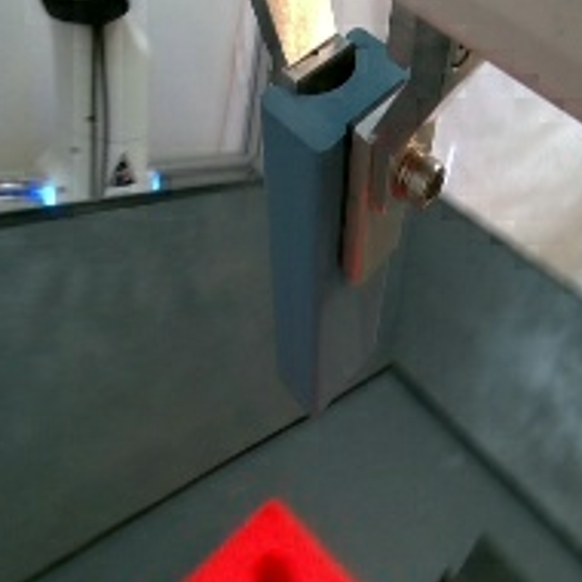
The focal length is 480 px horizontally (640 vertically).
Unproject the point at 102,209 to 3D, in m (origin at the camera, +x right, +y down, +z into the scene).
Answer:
(-0.170, -0.055, 0.442)

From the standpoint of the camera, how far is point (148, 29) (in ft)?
3.126

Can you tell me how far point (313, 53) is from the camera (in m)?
0.131

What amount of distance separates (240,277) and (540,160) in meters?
0.464

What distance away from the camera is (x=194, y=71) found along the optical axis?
40.76 inches

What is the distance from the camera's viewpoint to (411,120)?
11.0 centimetres

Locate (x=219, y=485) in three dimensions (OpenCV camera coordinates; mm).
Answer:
(-71, 145, 471)

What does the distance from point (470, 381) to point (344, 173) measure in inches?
21.27

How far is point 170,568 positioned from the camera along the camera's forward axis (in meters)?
0.403

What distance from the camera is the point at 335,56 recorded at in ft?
0.432

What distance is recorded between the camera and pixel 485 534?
17.78 inches

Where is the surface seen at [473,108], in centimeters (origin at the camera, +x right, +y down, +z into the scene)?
(28.5, -21.4, 74.7)

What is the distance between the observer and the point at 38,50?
0.843 m

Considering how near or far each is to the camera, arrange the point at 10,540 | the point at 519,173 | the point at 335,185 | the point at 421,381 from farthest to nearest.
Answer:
the point at 519,173
the point at 421,381
the point at 10,540
the point at 335,185

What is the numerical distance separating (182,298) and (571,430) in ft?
1.503

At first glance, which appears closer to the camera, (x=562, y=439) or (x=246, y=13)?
(x=562, y=439)

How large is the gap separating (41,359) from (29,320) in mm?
26

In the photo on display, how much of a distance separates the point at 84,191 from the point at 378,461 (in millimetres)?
424

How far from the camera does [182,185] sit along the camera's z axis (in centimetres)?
99.0

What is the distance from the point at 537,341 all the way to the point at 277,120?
0.572m

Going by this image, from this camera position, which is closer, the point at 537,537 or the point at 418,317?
the point at 537,537

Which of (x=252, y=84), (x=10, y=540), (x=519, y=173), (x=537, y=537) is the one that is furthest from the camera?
(x=252, y=84)

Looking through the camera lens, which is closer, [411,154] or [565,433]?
[411,154]
